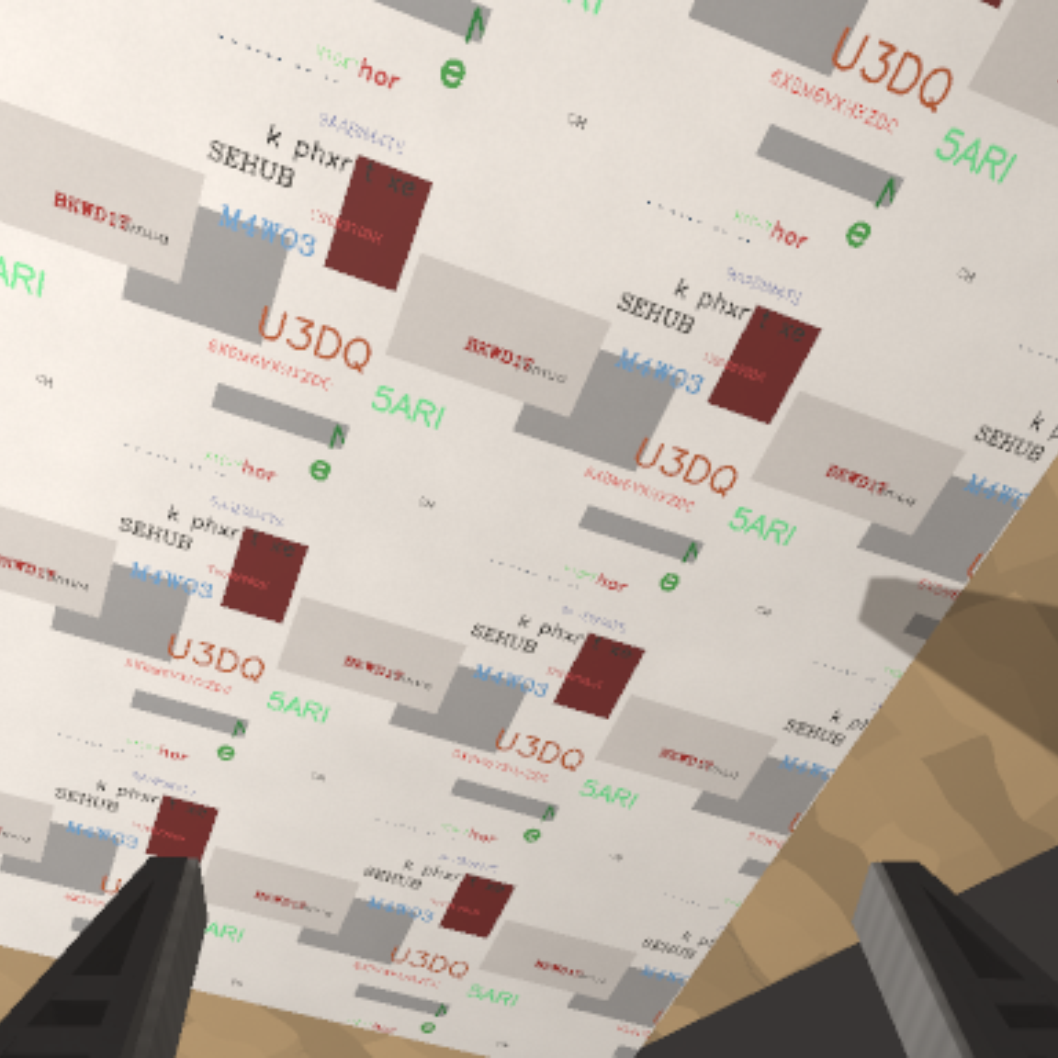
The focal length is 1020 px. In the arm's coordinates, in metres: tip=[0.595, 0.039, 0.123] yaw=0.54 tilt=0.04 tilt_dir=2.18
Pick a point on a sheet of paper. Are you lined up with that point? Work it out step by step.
Sheet of paper: at (461, 464)
Spot straight below the gripper: (489, 447)
Offset right in the picture: about -0.005 m
Offset up in the picture: about -0.004 m
Picture right, in the arm's axes = (cos(yaw), sin(yaw)) = (cos(0.54), sin(0.54)) = (0.858, 0.514)
Picture up, in the arm's axes = (-sin(yaw), cos(yaw)) = (-0.514, 0.858)
Move = offset right * picture right + offset up * picture up = -0.005 * (0.858, 0.514) + (-0.004) * (-0.514, 0.858) = (-0.002, -0.006) m
Goal = tip + move = (0.595, 0.039) + (-0.002, -0.006) = (0.593, 0.033) m
Length of the move = sqrt((-0.002)^2 + (-0.006)^2) = 0.006 m
Lined up (within 0.02 m)? 0.006 < 0.02, so yes
